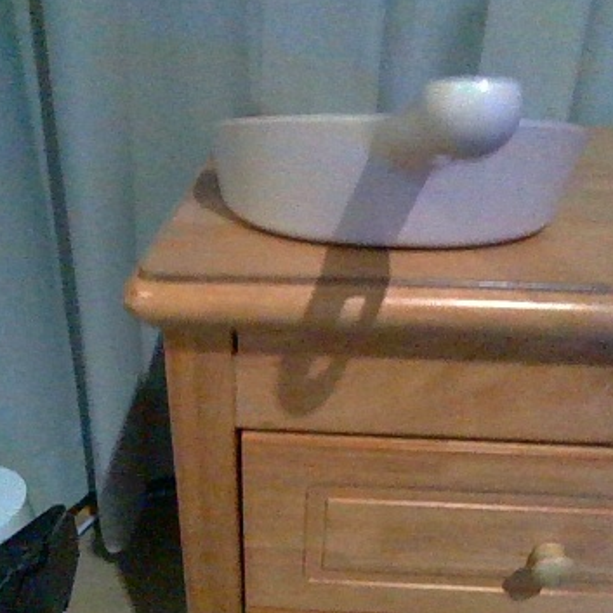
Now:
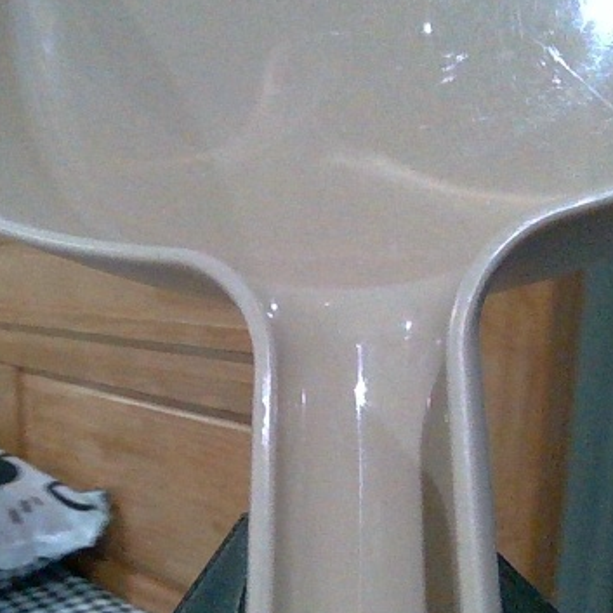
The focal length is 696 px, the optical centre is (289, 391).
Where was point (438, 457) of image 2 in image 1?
moved
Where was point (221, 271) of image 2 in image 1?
moved
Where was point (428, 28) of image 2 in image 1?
out of view
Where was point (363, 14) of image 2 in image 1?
out of view
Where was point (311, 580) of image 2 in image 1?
moved
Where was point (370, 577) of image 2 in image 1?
moved
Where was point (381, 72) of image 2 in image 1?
out of view
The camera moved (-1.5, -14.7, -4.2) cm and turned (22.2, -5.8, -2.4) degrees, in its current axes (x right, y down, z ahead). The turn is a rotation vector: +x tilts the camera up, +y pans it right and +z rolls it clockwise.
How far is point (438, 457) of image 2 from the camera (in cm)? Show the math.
In image 1: it moved, so can't triangulate
Depth ≈ 8.8 cm
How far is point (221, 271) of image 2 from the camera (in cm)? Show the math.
In image 1: it moved, so can't triangulate
Depth ≈ 9.7 cm
